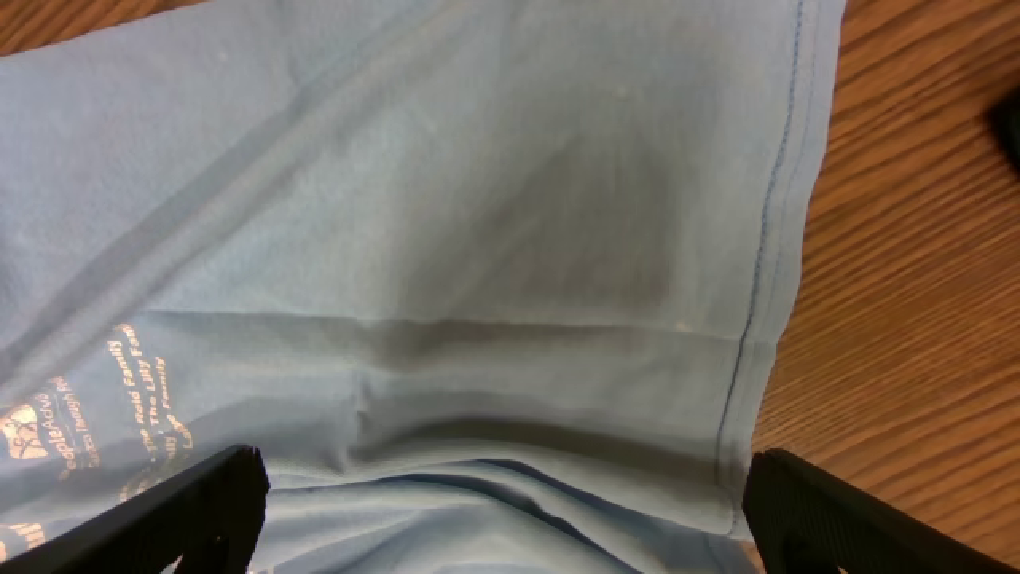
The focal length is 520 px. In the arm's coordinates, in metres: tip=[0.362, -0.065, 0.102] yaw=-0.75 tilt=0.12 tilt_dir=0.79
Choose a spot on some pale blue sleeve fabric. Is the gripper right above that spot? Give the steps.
Pale blue sleeve fabric: pixel (402, 225)
Spot straight below the gripper: (505, 286)
Error right in the picture ≈ -0.039 m
Error up in the picture ≈ 0.023 m
Picture right, in the arm's axes = (cos(yaw), sin(yaw)) = (cos(-0.75), sin(-0.75)) = (0.732, -0.682)
Picture up, in the arm's axes = (-sin(yaw), cos(yaw)) = (0.682, 0.732)
Move = error right · picture right + error up · picture up = -0.039 · (0.732, -0.682) + 0.023 · (0.682, 0.732) = (-0.013, 0.043) m
Target = tip + move = (0.362, -0.065) + (-0.013, 0.043) = (0.349, -0.022) m
Distance to move = √((-0.013)² + 0.043²) = 0.045 m
Lined up (within 0.02 m)? 0.045 ≥ 0.02, so no
